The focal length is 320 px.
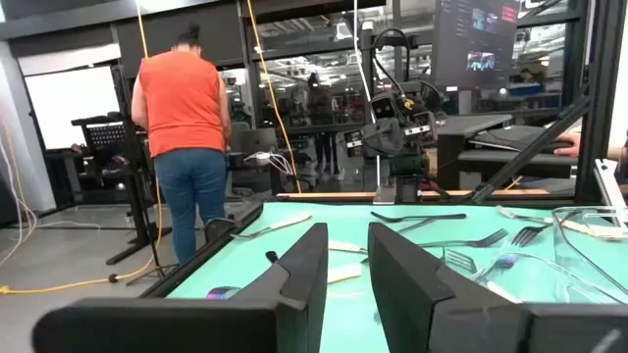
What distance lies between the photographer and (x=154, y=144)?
5.560ft

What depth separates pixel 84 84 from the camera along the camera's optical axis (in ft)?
11.730

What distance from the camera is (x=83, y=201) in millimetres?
4164

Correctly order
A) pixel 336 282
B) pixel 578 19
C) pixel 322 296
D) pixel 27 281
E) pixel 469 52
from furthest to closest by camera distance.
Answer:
pixel 578 19, pixel 27 281, pixel 469 52, pixel 336 282, pixel 322 296

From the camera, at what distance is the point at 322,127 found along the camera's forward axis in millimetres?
3599

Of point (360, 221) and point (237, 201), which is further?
point (237, 201)

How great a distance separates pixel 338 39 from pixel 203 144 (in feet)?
7.771

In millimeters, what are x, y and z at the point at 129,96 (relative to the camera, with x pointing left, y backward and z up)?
(2088, -3505, 929)

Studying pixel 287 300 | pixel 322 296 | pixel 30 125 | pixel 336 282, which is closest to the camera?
pixel 287 300

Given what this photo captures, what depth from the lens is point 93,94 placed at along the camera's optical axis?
3587mm

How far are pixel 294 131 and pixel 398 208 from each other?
9.843 ft

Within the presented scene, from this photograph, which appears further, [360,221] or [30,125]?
[30,125]

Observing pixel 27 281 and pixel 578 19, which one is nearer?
pixel 27 281

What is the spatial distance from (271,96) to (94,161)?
5.958 feet

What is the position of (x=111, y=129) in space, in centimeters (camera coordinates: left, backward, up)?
(143.0, -219.2, 34.9)

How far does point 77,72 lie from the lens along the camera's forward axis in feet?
11.672

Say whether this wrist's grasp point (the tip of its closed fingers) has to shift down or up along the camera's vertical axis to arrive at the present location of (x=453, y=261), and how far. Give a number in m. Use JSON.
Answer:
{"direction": "down", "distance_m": 0.108}

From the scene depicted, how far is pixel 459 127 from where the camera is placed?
113.8 cm

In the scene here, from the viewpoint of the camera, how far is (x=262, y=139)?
2525 millimetres

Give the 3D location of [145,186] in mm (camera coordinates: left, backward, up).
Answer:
(1472, -2719, -58)

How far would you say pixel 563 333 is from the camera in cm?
3.5

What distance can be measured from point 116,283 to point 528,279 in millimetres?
2576

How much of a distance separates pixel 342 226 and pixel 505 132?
841mm

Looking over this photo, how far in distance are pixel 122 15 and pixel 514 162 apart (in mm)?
3985

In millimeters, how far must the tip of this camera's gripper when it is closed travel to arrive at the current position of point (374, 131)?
481

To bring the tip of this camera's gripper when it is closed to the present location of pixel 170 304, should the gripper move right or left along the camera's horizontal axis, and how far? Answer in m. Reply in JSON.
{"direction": "left", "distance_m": 0.026}

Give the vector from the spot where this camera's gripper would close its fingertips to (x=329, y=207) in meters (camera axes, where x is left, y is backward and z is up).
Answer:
(-0.021, -0.688, -0.049)
